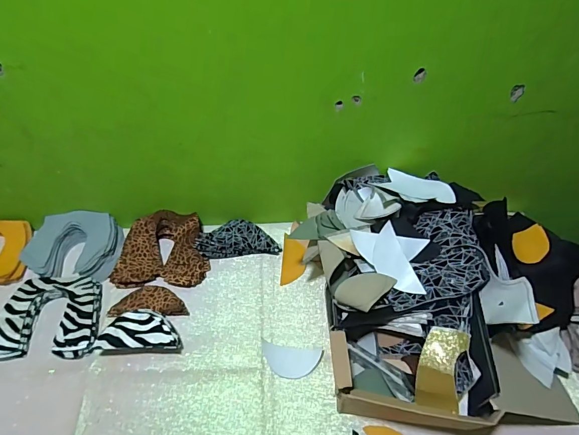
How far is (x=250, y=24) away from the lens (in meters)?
0.499

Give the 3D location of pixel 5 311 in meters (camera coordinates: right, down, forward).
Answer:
(-0.452, 0.150, 0.604)

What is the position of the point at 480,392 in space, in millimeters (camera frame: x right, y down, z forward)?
(230, 210, 457)

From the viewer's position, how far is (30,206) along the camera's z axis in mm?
690

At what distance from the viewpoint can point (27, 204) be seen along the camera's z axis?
0.685 metres

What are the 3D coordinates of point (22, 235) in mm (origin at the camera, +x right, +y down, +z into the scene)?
(-492, 34, 699)

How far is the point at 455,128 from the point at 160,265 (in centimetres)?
53.8

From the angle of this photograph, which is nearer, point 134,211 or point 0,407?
point 0,407

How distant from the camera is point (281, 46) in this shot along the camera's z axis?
52.2 cm

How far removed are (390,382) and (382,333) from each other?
0.064 meters

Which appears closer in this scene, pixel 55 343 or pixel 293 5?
pixel 293 5

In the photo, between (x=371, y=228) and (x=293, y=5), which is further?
(x=371, y=228)

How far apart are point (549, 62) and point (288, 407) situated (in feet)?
1.932

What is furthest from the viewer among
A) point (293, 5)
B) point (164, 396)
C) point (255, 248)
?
point (255, 248)

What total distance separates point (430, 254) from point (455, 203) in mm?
86

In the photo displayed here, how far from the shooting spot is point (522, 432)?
1.677 ft

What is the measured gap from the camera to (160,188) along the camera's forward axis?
2.255 ft

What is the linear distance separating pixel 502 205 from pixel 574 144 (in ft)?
0.703

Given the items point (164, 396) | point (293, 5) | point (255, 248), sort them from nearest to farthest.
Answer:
1. point (293, 5)
2. point (164, 396)
3. point (255, 248)

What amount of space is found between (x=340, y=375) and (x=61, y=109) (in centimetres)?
51.5

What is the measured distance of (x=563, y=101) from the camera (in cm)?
55.1

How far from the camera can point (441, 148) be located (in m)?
0.622

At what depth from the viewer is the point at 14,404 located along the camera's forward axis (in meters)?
0.545
